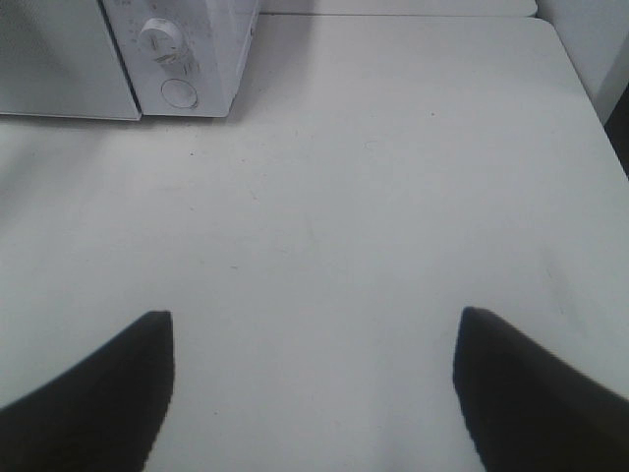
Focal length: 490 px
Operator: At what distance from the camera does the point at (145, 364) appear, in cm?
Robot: Depth: 10 cm.
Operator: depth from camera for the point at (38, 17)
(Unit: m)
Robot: Maybe 0.45 m.
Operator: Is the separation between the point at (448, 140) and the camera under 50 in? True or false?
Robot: True.
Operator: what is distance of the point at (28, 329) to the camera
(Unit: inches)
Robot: 15 in or so.
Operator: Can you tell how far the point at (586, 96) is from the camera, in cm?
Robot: 55 cm from the camera.
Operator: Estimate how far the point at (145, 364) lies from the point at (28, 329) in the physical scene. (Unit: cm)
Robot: Close to 34 cm.
